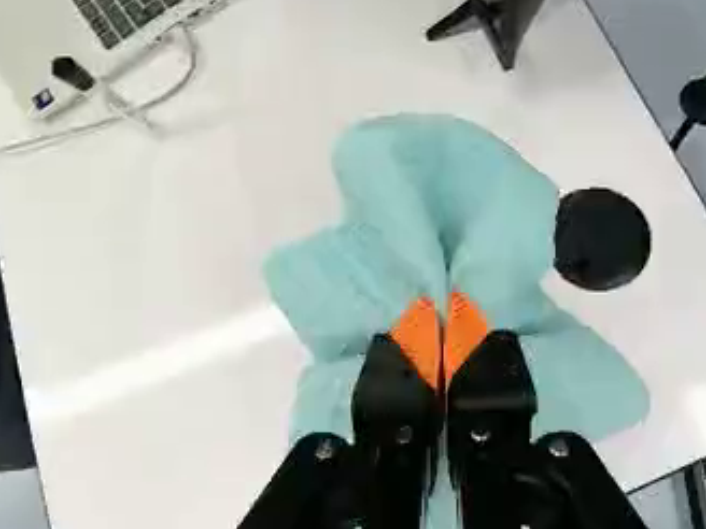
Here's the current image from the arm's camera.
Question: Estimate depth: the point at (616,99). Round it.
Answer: 0.43 m

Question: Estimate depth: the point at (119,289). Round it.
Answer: 0.50 m

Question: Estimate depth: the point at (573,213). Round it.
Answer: 0.42 m

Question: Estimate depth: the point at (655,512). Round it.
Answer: 1.03 m

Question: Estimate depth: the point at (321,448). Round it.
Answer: 0.13 m

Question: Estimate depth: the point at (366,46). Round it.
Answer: 0.49 m

